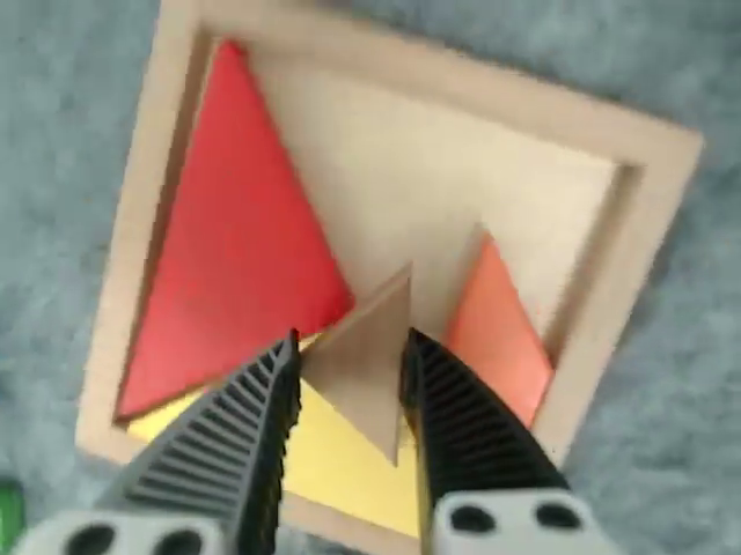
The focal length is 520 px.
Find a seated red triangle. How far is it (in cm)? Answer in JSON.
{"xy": [242, 266], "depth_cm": 12.6}
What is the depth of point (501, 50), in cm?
11.9
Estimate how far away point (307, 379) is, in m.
0.122
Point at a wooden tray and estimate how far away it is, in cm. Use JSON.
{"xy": [650, 232], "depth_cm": 11.3}
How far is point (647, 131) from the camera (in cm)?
11.0
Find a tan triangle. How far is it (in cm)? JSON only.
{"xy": [368, 380], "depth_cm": 12.1}
